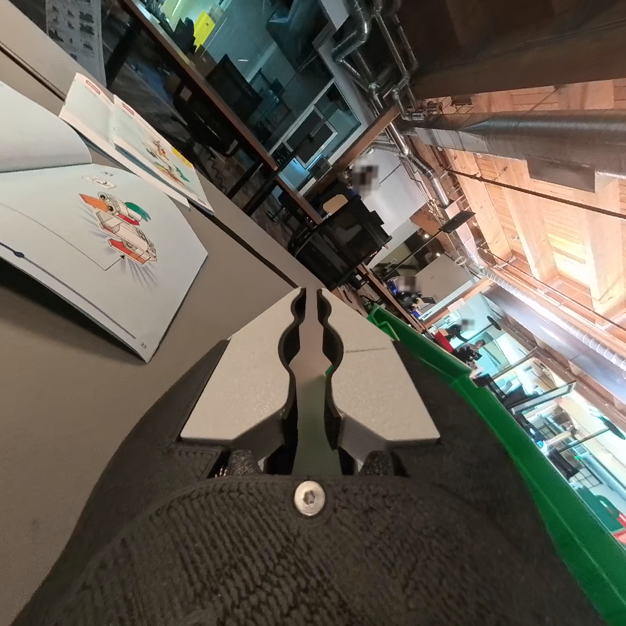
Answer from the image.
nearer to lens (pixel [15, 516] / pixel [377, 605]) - pixel [377, 605]
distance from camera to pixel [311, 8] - 411.6 centimetres
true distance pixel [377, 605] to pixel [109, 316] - 15.7 centimetres
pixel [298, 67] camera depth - 483.1 centimetres
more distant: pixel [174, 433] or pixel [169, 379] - pixel [169, 379]
